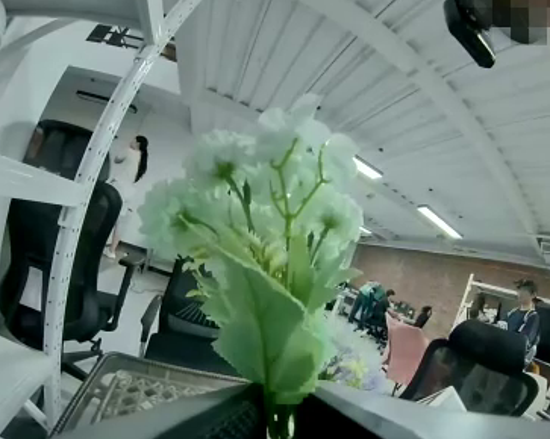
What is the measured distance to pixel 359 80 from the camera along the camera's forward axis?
2121 millimetres

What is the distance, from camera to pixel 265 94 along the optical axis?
2.862m

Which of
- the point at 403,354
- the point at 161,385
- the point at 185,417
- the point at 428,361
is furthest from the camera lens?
the point at 403,354

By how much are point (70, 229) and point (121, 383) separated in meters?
0.367

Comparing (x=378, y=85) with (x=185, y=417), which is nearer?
(x=185, y=417)

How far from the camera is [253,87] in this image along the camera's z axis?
278.6 centimetres

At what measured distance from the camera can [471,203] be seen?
298.1 cm

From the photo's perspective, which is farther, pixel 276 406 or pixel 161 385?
pixel 161 385

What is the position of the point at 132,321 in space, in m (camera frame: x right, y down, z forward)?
(-1.454, 0.974, 1.925)

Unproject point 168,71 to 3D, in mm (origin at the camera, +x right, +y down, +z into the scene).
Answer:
(-1406, -2083, 2854)

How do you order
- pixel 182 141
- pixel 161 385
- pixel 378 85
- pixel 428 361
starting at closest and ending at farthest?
pixel 161 385, pixel 428 361, pixel 378 85, pixel 182 141

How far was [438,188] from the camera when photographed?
123.66 inches

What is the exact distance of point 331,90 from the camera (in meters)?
2.398

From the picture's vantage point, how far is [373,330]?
11.798ft

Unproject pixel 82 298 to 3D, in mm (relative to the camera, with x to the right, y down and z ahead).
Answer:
(-758, 274, 700)

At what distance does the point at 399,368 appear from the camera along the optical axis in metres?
1.646

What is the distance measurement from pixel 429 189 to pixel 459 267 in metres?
1.749

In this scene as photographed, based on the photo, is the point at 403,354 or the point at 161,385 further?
the point at 403,354

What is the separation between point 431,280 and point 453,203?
1.546 metres

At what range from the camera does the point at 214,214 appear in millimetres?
101

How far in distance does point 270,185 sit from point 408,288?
4.848 meters

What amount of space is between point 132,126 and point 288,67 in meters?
2.807

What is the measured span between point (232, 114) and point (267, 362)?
353.4 cm
